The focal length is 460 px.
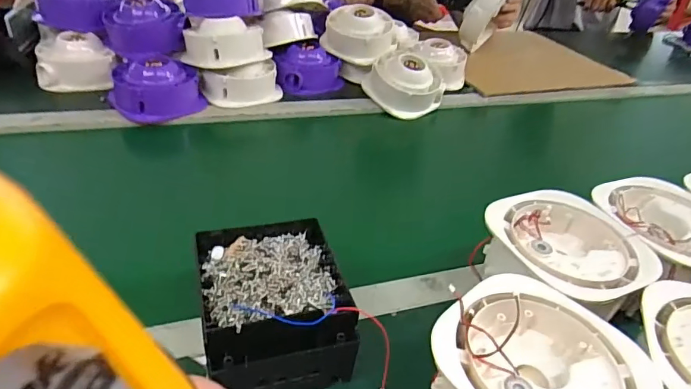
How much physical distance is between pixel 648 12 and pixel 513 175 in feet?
2.310

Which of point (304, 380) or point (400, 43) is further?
point (400, 43)

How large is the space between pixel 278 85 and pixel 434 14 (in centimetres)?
61.1

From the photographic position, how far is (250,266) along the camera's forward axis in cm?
39.5

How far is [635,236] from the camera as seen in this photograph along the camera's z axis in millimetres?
461

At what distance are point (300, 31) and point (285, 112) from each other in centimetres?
19.8

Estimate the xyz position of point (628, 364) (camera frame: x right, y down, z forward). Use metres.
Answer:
(0.203, 0.122, 0.330)

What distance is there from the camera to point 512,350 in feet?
1.220

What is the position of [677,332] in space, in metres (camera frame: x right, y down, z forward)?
(0.264, 0.110, 0.365)

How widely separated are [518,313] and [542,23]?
6.570ft

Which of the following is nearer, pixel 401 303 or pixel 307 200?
pixel 401 303

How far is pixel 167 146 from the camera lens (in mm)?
783

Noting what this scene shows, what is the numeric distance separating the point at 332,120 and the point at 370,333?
0.779 meters

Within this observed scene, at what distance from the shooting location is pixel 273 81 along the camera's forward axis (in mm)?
840

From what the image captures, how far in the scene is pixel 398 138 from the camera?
1227mm

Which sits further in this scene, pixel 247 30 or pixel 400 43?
pixel 400 43

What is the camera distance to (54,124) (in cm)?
67.1

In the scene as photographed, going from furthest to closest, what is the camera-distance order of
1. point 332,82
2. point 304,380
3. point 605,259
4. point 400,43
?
point 400,43
point 332,82
point 605,259
point 304,380

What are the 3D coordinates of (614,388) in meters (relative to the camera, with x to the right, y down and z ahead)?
(0.184, 0.133, 0.314)

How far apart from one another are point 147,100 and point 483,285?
579mm

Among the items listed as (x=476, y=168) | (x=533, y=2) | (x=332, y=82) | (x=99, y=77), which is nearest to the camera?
(x=99, y=77)

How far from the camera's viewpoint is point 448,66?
3.215 ft

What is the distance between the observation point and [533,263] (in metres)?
0.408
